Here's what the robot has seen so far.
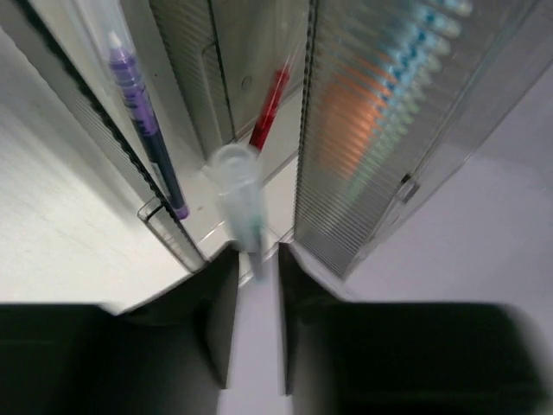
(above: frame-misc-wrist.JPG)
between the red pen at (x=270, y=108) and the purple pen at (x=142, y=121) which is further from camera The red pen.
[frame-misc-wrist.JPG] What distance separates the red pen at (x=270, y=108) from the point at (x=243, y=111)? Roughly 16 millimetres.
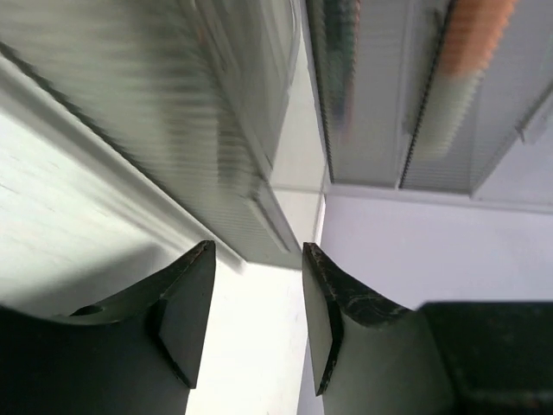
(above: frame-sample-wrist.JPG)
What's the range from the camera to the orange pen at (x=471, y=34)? Roughly 127 millimetres.
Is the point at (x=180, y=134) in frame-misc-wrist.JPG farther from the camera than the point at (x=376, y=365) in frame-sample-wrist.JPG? Yes.
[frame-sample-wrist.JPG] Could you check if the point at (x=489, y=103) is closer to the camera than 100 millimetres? No.
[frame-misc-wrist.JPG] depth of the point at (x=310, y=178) Roughly 179 millimetres.
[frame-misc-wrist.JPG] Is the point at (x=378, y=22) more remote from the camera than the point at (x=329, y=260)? No.
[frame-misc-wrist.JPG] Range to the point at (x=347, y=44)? Roughly 104 millimetres.
